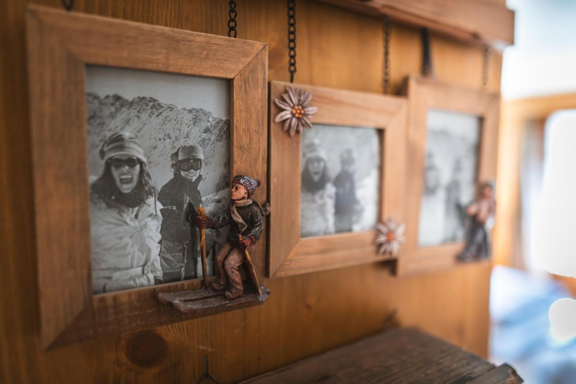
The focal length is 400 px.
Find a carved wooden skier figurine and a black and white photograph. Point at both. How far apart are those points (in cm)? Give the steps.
Carved wooden skier figurine: pixel (238, 225), depth ≈ 27.4 cm
Black and white photograph: pixel (155, 173), depth ≈ 26.5 cm
Difference in the image plane ≈ 6.4 cm
Depth difference = 27.4 - 26.5 = 0.9 cm
Total distance = √(difference in the image plane² + depth difference²) = √(6.4² + 0.9²) = 6.5 cm
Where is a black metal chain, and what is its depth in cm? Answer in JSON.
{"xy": [386, 55], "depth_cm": 37.3}
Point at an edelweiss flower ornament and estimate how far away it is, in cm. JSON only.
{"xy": [295, 110], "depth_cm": 30.0}
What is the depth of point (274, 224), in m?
0.30
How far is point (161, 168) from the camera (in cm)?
26.6
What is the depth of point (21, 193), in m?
0.25
